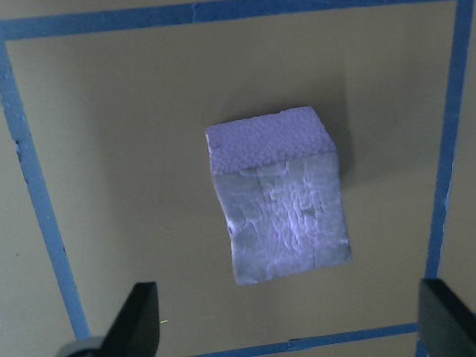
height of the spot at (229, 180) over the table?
5.7 cm

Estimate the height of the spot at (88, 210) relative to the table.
0.0 cm

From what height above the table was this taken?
22.1 cm

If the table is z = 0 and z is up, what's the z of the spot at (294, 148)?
4.7 cm

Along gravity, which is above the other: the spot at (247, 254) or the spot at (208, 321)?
The spot at (247, 254)

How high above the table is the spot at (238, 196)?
5.7 cm

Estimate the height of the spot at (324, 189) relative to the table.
5.7 cm

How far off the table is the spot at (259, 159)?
5.1 cm

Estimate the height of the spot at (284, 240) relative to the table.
5.8 cm

